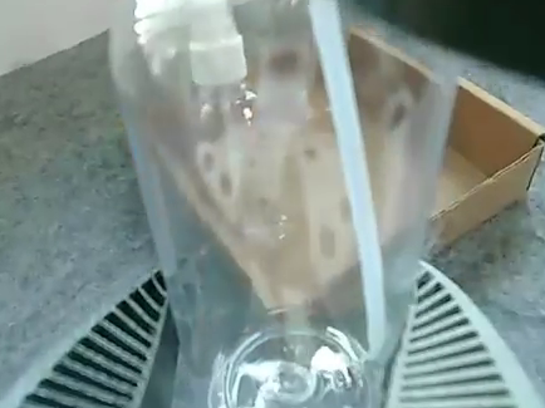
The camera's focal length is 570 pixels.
1. Depth estimate for pixel [80, 192], please. Report lengths in centimetres.
34.0
2. how far the box at [485, 153] from pixel [121, 236]
Report lengths in centimetres.
20.0
3. In this picture, how far from the camera is the box at [485, 153] in centimetres?
30.4
4. Pixel [109, 263] — depth in centimetres?
30.3
5. closest to cam between pixel [62, 311] and pixel [43, 396]?
pixel [43, 396]
